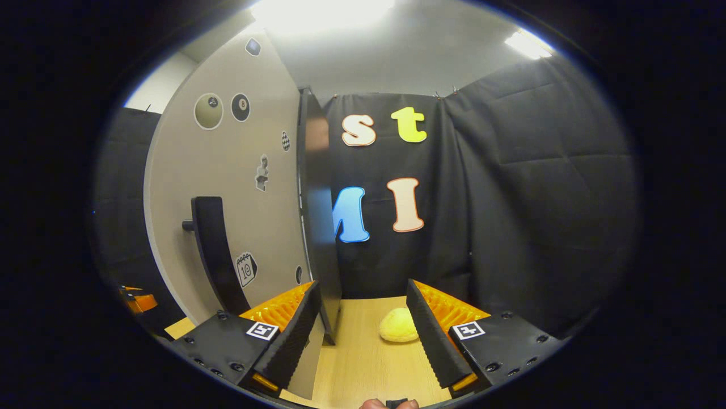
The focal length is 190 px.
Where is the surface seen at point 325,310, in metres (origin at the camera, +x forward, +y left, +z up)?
(0.404, 0.103, -0.307)

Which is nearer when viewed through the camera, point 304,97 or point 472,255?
point 304,97

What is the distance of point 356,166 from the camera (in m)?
0.892

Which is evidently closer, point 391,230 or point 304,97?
point 304,97

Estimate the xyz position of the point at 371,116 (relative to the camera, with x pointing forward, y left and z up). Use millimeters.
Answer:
(914, -45, 602)

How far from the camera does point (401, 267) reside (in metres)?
0.915

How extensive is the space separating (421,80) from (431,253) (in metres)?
1.339

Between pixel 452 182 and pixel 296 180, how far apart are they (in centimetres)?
83.5

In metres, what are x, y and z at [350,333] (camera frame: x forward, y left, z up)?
(0.566, 0.056, -0.570)

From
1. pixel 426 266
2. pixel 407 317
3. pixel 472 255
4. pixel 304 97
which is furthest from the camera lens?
pixel 426 266

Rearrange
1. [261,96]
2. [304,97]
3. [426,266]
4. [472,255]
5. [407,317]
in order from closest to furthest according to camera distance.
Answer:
[261,96], [304,97], [407,317], [472,255], [426,266]

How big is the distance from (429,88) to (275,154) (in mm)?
1300

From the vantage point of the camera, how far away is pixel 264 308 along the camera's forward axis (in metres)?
0.089

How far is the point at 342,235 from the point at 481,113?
1.038m

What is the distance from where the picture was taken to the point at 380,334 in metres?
0.501

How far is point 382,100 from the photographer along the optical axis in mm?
930

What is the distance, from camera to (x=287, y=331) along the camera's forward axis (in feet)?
0.221

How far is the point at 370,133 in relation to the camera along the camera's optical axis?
0.910 metres

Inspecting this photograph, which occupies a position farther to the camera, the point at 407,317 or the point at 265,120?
the point at 407,317

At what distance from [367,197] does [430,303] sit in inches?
31.87

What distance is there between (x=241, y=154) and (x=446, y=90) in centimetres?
138.4

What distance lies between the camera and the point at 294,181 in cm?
35.1

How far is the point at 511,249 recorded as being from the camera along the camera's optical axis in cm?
57.9
